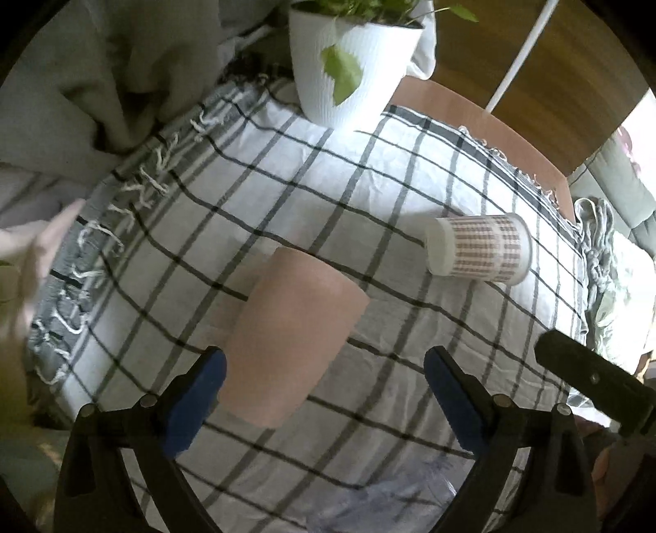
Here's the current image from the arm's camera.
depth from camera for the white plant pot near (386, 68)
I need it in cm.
18.3 centimeters.
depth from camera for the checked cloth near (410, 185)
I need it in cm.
25.7 centimeters.
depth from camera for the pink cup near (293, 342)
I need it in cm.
13.8 centimeters.
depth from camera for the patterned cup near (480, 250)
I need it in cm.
18.2 centimeters.
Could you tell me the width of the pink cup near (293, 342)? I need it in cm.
6.6 centimeters.
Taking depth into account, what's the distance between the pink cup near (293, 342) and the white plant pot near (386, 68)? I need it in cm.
26.4 centimeters.
